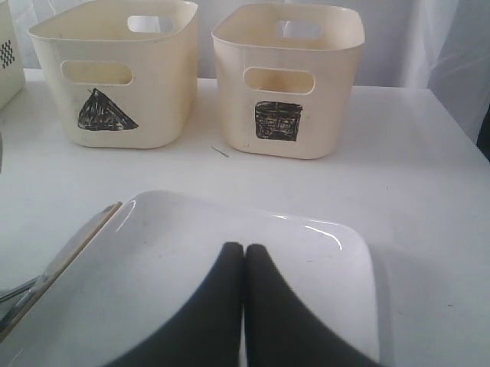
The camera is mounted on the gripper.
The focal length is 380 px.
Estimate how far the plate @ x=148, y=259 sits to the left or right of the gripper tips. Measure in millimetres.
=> left: 90 millimeters
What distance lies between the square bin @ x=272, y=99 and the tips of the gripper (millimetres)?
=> 375 millimeters
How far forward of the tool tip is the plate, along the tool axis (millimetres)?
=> 217 millimeters
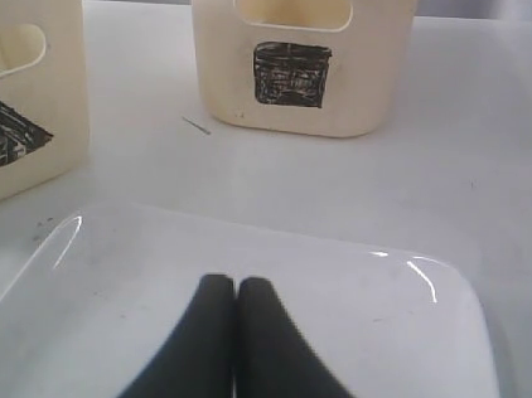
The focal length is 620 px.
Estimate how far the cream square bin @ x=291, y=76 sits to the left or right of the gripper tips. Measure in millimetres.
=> right: 50 millimeters
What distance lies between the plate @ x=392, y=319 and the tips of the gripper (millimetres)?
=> 264 millimeters
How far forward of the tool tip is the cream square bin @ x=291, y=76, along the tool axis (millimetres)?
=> 383 millimeters
